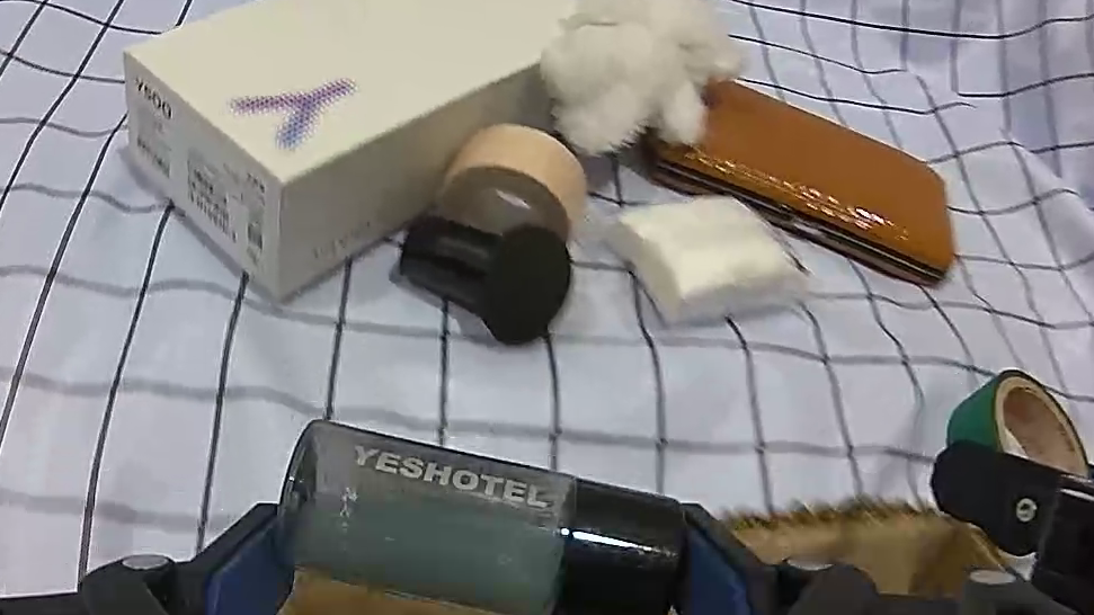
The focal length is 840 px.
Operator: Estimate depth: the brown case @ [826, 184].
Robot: About 35.0 centimeters.
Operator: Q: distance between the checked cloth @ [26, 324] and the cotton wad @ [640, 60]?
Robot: About 24.7 centimeters.
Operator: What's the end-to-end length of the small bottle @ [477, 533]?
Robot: About 6.7 centimeters.
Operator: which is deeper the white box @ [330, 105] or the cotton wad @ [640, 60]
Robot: The cotton wad.
